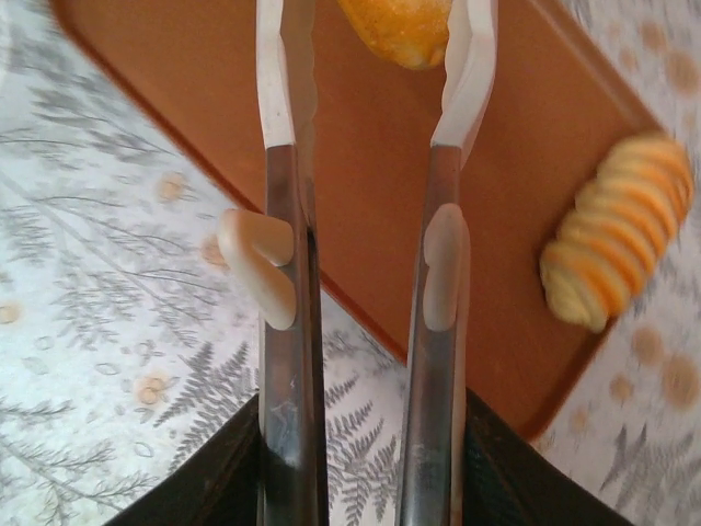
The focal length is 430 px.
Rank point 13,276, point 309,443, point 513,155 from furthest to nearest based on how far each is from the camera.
1. point 513,155
2. point 13,276
3. point 309,443

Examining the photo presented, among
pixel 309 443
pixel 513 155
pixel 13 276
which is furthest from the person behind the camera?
pixel 513 155

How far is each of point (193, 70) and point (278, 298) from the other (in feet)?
0.70

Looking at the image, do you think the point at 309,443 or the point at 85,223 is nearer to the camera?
the point at 309,443

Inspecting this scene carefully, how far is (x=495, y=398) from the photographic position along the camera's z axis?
10.52 inches

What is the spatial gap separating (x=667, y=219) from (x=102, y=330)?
341 millimetres

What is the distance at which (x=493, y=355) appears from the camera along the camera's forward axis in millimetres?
270

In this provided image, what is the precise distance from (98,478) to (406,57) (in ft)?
0.77

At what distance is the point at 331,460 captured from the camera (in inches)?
9.41

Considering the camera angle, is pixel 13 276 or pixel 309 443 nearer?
pixel 309 443

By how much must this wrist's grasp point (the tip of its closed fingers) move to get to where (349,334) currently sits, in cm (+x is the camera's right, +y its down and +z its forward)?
(-0.3, 0.7, 15.4)

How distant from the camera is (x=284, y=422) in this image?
72 millimetres

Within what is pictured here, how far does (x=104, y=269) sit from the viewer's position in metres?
0.22

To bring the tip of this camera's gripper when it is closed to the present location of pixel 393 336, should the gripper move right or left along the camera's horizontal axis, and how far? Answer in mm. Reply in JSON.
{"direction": "right", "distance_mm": 23}

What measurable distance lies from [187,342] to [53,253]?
0.261 feet

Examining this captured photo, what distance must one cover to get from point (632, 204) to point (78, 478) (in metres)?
0.35

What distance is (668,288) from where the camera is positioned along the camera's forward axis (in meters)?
0.32

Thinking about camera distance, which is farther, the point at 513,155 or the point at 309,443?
the point at 513,155

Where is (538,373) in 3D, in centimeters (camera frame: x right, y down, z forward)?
(12.2, 6.9, 27.7)

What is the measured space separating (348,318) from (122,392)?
0.409ft

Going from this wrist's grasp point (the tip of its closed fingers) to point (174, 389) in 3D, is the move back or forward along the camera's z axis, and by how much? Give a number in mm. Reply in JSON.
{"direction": "forward", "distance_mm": 125}

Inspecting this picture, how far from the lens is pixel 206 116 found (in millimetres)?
236

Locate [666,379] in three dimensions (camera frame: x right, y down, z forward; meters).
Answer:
(0.232, 0.083, 0.312)

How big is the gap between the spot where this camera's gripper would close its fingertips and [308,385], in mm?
26

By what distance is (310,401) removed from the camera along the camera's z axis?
0.07 meters

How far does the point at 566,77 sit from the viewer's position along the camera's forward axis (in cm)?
31.0

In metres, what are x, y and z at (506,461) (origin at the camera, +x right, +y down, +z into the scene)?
(0.022, 0.028, 0.061)
